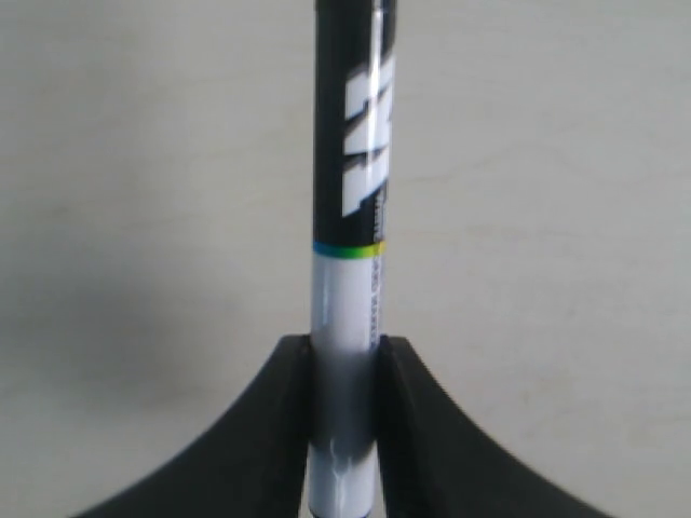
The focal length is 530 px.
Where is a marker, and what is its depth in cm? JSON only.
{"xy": [356, 29], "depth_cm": 8.5}
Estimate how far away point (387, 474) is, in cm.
9.7
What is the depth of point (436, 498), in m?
0.062
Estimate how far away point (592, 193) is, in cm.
15.1
